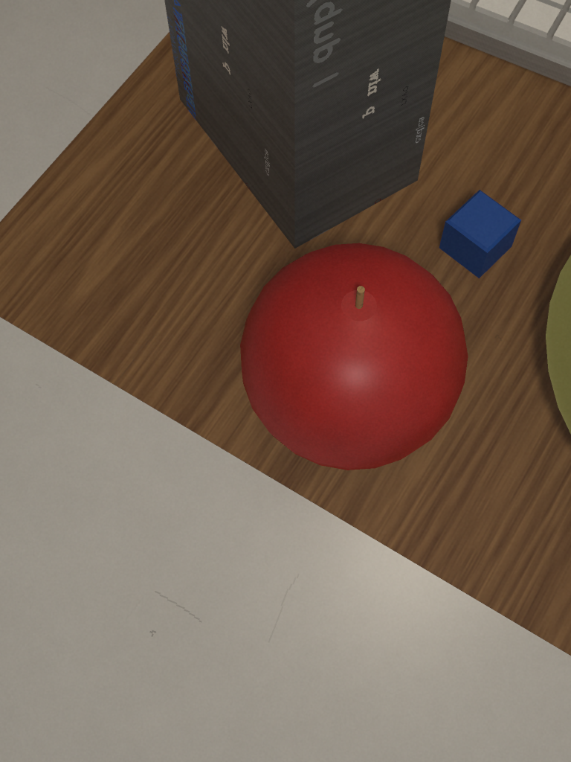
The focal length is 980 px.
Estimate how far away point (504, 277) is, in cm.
40.7
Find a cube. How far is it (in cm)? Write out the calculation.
Location: (479, 234)
Edge pixels: (457, 261), (500, 205)
Size in the image = sqrt((500 - 457)^2 + (261 - 205)^2) = 71 px
Real size: about 2.9 cm
Depth = focal length * real size / size in the image = 980 * 2.9 / 71 = 40.0 cm
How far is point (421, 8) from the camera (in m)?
0.330
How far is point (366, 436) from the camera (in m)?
0.321
